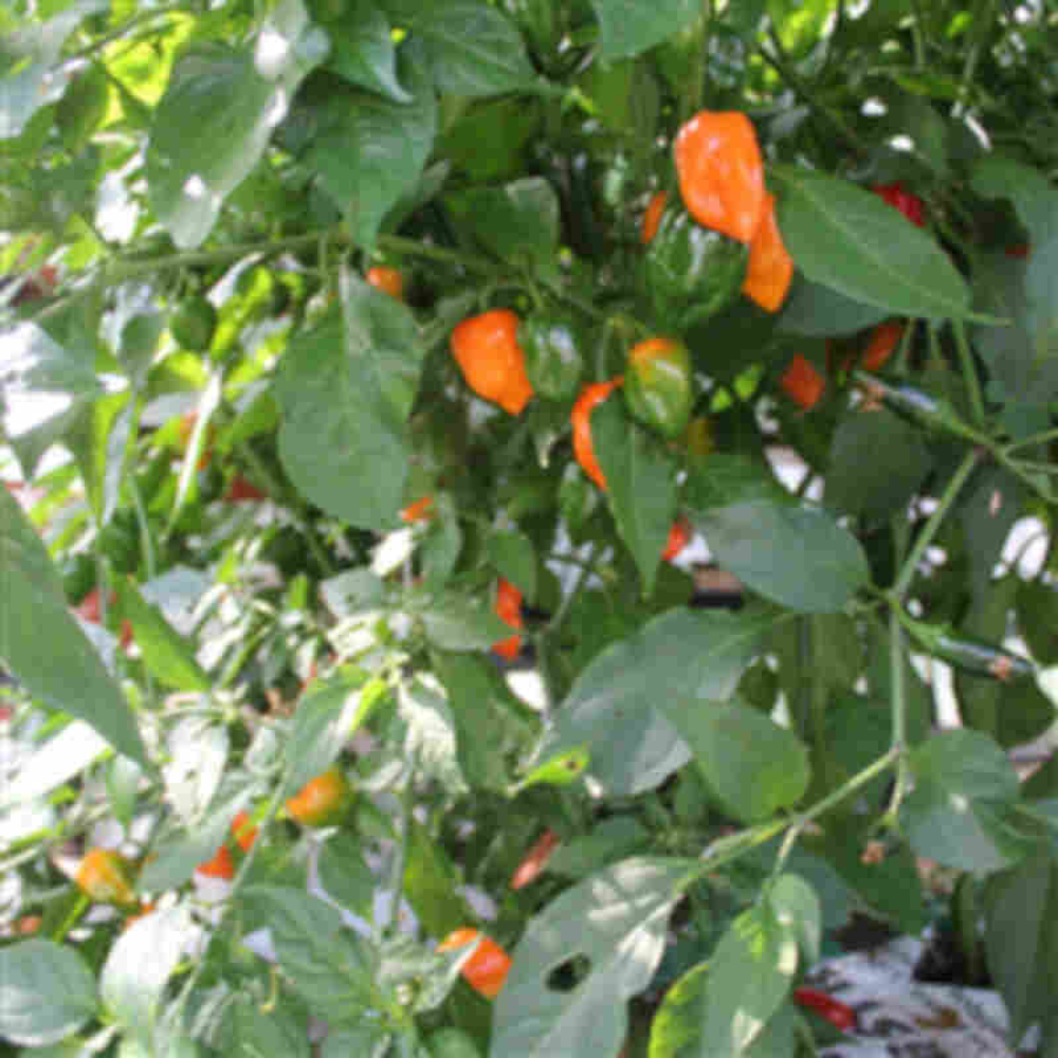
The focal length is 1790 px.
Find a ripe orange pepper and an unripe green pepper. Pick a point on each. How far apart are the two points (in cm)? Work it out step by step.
Ripe orange pepper: pixel (721, 172), depth ≈ 57.6 cm
Unripe green pepper: pixel (692, 270), depth ≈ 59.2 cm
Offset in the image plane ≈ 3.0 cm
Depth offset = 59.2 - 57.6 = 1.6 cm
Total distance = √(offset in the image plane² + depth offset²) = √(3.0² + 1.6²) = 3.4 cm
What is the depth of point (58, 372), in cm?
54.3
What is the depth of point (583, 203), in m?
0.72
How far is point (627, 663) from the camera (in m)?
0.61
